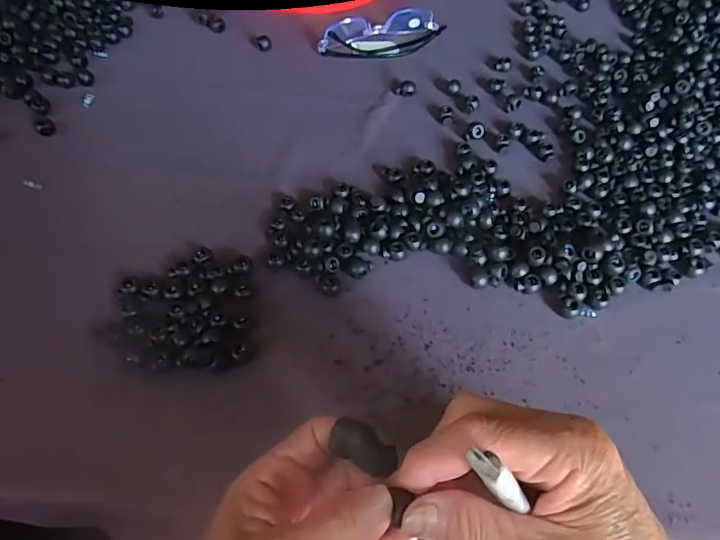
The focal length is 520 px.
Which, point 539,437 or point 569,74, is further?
point 569,74

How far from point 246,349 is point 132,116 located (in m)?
0.28

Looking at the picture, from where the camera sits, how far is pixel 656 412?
341 mm

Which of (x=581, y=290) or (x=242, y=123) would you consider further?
(x=242, y=123)

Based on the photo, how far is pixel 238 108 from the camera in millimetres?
506

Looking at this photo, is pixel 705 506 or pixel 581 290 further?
pixel 581 290

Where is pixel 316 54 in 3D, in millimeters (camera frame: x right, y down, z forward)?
(-44, -220, 536)

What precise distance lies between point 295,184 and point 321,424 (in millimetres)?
247

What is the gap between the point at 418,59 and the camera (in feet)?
1.77

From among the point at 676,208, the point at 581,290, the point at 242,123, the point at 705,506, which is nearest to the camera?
the point at 705,506

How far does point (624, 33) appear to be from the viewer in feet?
1.89

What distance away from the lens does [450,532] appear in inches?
7.77

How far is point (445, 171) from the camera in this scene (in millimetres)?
444

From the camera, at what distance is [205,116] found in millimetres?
499

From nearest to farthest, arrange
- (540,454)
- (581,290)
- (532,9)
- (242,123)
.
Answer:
(540,454)
(581,290)
(242,123)
(532,9)

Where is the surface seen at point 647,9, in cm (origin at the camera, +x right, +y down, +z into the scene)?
(32.0, -29.1, 58.3)

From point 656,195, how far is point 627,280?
3.89 inches

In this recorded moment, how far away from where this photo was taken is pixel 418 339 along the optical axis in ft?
1.21

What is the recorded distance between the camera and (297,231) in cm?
40.3

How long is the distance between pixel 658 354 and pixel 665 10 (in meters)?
0.42

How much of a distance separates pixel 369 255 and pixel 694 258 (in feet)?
0.83

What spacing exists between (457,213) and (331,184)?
109 millimetres

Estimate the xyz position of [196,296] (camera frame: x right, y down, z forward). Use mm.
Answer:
(-114, 18, 365)
